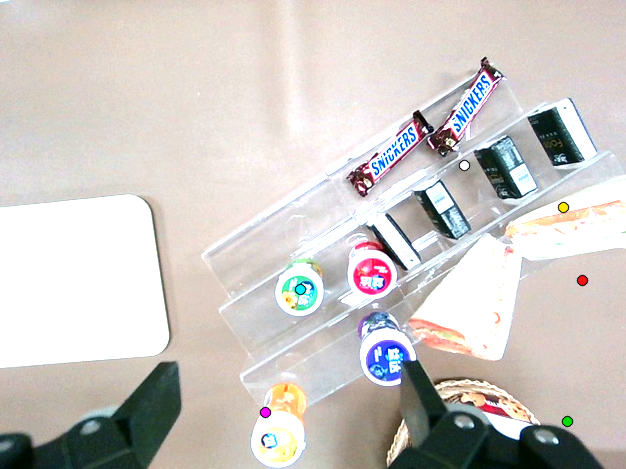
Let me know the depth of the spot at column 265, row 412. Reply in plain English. The camera sees the spot at column 265, row 412 at a depth of 417 mm.
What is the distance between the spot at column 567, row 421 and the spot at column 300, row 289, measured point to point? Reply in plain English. Measured in 3D, the distance from the spot at column 567, row 421 to the spot at column 300, row 289 is 525 mm.
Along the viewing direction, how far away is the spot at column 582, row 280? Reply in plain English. In camera coordinates, the spot at column 582, row 280 has a depth of 587 mm.
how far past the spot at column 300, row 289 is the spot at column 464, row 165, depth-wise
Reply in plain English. From the camera, the spot at column 464, row 165 is more distant than the spot at column 300, row 289 by 138 mm.
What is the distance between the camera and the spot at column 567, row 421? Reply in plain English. The spot at column 567, row 421 sits 612 mm from the camera.
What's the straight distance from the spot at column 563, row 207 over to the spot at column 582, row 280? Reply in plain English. distance from the spot at column 563, row 207 to the spot at column 582, row 280 is roughly 263 mm
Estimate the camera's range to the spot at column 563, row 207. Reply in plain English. The scene depth at the spot at column 563, row 207 is 398 mm.
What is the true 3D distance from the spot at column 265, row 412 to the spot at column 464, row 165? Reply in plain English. The distance of the spot at column 265, row 412 from the spot at column 464, row 165 is about 442 mm.
